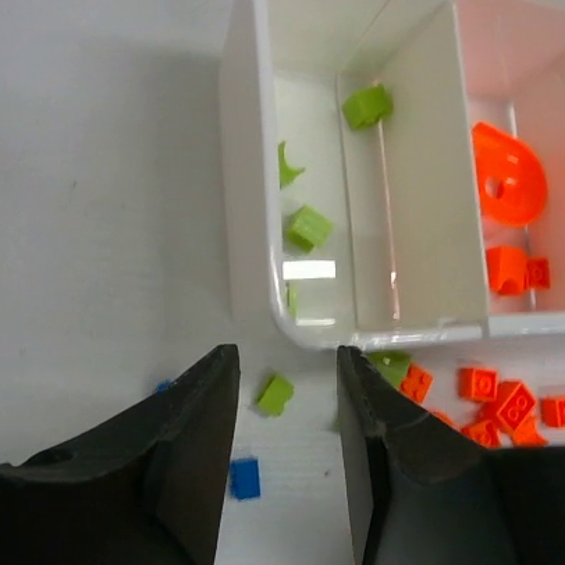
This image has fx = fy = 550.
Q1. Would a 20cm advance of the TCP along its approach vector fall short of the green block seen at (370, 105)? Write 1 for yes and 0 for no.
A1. 0

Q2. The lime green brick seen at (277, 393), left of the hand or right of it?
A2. left

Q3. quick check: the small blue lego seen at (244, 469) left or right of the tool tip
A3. left

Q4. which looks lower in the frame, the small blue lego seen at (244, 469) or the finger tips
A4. the small blue lego seen at (244, 469)

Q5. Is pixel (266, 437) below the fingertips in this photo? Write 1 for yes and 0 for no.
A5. 1

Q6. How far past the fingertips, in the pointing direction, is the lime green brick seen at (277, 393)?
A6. about 3.3cm

